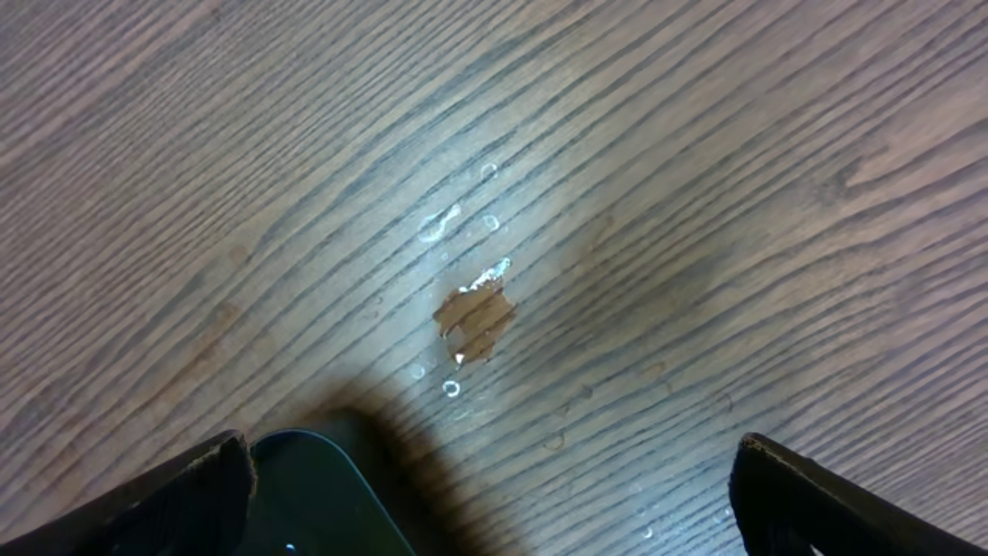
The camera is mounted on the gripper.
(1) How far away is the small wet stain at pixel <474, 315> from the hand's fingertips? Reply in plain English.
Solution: My estimate: 120 millimeters.
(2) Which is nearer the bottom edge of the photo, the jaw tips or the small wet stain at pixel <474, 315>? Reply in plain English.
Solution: The jaw tips are closer to the bottom edge than the small wet stain at pixel <474, 315>.
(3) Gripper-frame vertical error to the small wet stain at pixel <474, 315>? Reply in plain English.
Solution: You'd move 33 millimeters down.
